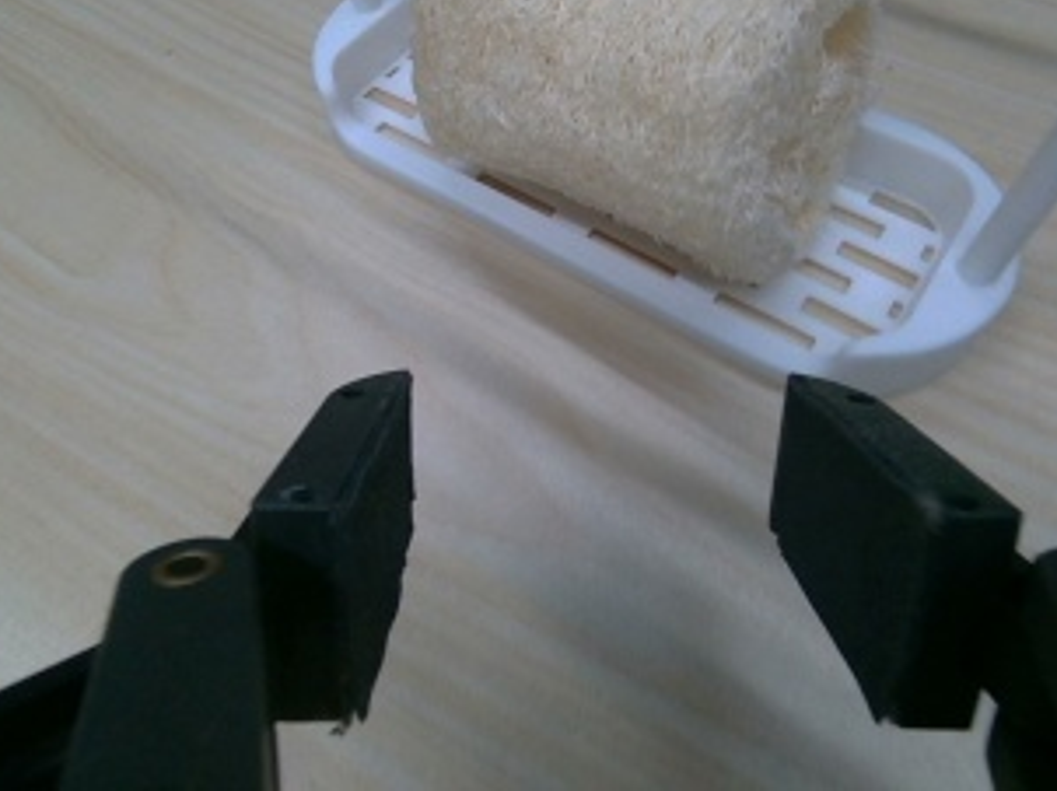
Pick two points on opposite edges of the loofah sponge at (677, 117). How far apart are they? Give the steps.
Real size ≈ 8.4 cm
Endpoints: (425, 117), (855, 117)
Apparent size = 855 − 425 = 430 px
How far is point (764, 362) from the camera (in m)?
0.15
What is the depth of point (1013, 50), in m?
0.20
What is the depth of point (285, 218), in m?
0.18
